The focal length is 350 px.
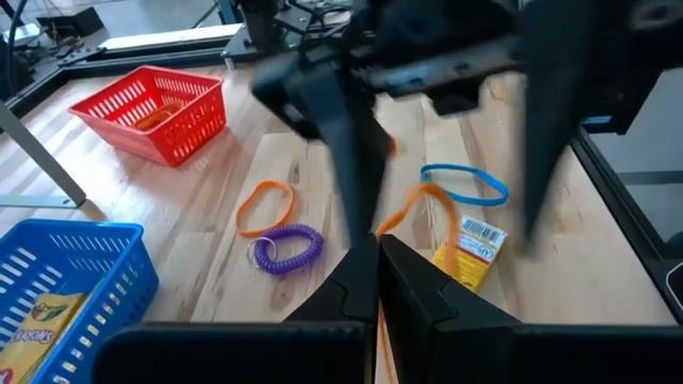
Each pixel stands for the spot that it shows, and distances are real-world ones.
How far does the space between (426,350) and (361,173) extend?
81 millimetres

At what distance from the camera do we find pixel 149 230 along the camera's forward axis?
1.043 ft

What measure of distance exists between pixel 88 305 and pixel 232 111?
307mm

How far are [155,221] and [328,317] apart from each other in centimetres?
32.0

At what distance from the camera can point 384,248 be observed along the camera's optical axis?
0.309 feet

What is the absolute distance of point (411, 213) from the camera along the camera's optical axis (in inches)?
11.45

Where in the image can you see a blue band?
[463,184]

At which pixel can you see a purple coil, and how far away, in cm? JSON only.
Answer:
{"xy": [285, 248], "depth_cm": 28.1}

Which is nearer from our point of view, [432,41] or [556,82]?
[556,82]

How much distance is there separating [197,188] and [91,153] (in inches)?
7.35

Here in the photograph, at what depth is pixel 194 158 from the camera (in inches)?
15.34

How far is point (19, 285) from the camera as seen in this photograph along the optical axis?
0.840 ft

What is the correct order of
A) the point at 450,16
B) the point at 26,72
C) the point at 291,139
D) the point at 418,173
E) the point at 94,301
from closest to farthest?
the point at 450,16
the point at 94,301
the point at 418,173
the point at 291,139
the point at 26,72

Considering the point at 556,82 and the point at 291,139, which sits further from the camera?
the point at 291,139

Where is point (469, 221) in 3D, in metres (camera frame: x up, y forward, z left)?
(-0.020, 0.263, -0.095)

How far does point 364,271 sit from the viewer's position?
0.078 m

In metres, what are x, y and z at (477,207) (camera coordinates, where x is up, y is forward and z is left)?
(-0.011, 0.285, -0.111)

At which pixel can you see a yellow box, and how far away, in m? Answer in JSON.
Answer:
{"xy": [469, 251], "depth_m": 0.243}

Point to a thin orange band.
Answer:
(421, 205)

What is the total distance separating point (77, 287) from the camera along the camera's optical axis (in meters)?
0.279

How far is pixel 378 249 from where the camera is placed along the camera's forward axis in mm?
95
